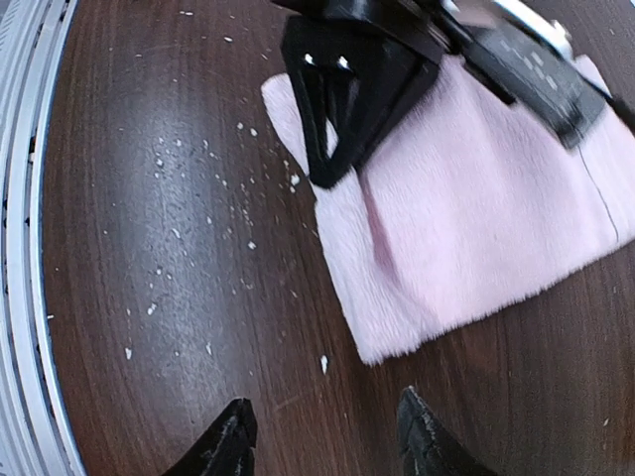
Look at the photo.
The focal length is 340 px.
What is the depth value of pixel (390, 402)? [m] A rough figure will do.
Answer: 0.17 metres
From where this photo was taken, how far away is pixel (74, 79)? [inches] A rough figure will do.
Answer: 8 inches
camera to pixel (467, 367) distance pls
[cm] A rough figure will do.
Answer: 18 centimetres
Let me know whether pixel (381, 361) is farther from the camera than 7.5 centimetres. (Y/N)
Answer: Y
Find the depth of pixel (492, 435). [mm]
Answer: 168 millimetres
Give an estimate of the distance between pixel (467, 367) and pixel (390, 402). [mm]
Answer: 50 millimetres
